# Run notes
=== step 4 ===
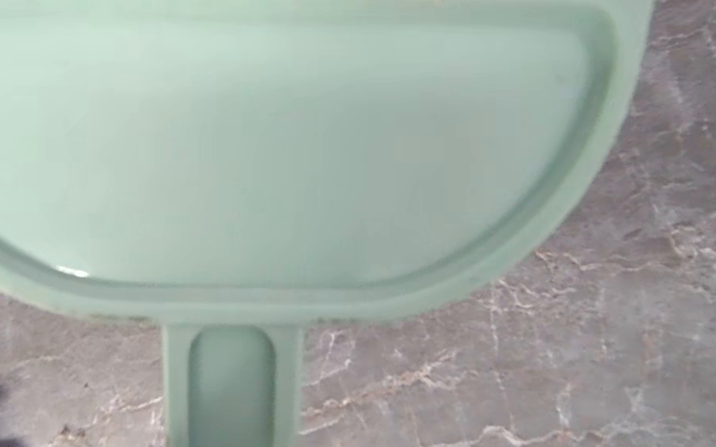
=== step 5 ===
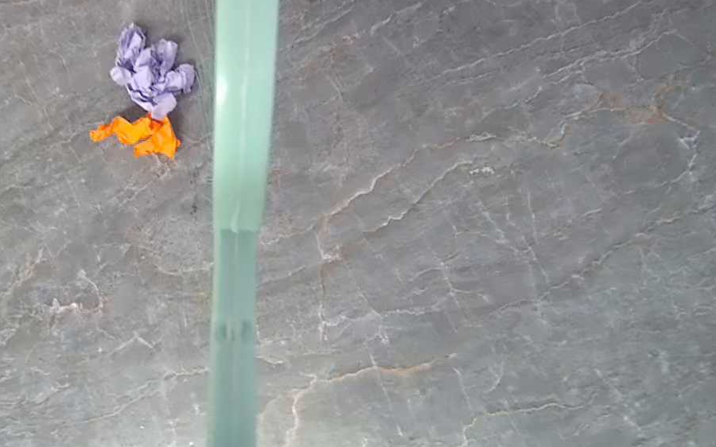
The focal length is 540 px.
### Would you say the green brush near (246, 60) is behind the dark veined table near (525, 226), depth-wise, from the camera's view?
no

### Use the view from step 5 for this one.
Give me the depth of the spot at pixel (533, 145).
32.6 centimetres

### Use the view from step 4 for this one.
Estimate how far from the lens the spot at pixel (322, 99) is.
8.2 centimetres

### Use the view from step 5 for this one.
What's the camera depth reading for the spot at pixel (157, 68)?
30.6 centimetres

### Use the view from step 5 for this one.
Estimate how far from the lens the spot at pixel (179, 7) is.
32.5 centimetres

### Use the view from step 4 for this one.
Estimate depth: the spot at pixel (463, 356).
18.1 centimetres

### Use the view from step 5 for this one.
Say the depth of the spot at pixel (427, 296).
31.9 centimetres

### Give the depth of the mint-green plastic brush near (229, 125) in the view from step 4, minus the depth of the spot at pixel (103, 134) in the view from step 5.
-22.6 centimetres

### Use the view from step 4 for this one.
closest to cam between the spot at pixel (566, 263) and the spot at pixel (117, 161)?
the spot at pixel (117, 161)

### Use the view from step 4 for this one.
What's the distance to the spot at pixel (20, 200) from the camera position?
7.4 centimetres

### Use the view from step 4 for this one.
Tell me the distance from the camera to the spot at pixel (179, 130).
7.7 centimetres

